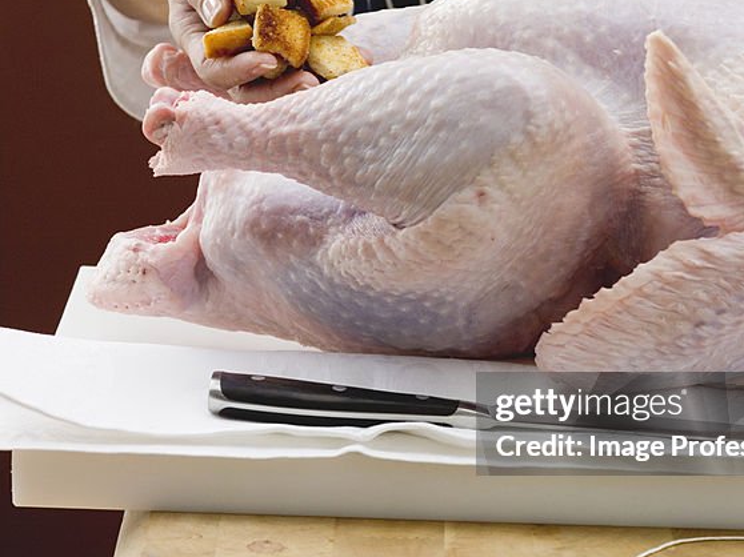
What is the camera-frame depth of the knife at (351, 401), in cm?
143.0
